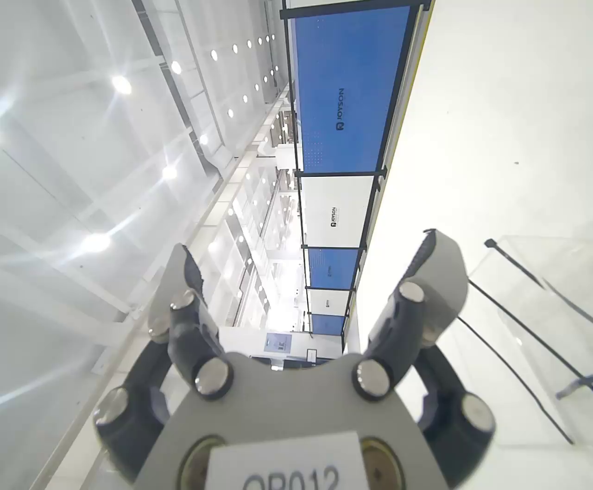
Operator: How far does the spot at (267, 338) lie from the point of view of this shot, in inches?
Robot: 231.6 inches.
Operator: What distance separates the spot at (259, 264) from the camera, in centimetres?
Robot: 674.0 centimetres.
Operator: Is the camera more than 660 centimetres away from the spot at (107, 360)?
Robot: No.
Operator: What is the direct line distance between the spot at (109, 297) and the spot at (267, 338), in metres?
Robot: 3.803 metres.
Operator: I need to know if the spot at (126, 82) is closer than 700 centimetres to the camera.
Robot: Yes.
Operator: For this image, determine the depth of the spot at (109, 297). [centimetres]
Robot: 380.7 centimetres.
